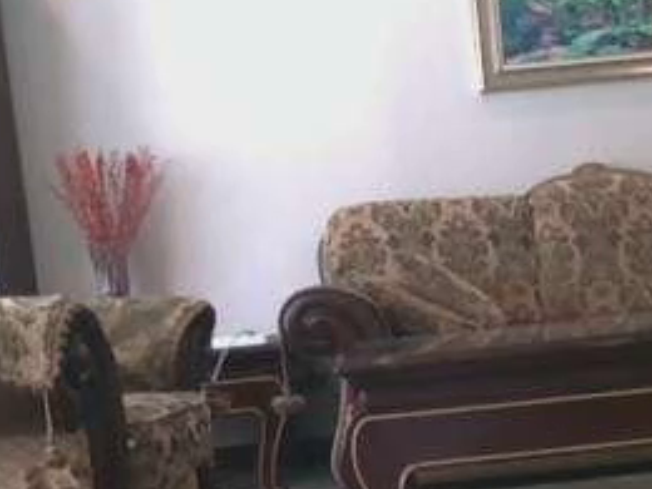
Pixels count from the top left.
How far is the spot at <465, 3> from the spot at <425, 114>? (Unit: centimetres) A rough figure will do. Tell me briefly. 44 cm
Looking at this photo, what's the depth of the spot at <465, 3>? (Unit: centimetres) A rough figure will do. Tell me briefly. 388 cm.
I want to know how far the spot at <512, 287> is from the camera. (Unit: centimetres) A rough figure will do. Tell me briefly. 348 cm or so.
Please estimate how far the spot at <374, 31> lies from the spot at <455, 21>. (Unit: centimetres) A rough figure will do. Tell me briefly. Roughly 31 cm in a straight line.
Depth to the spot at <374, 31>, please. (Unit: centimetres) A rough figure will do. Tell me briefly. Estimated at 390 cm.
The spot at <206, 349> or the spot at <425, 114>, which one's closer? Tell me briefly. Looks like the spot at <206, 349>.
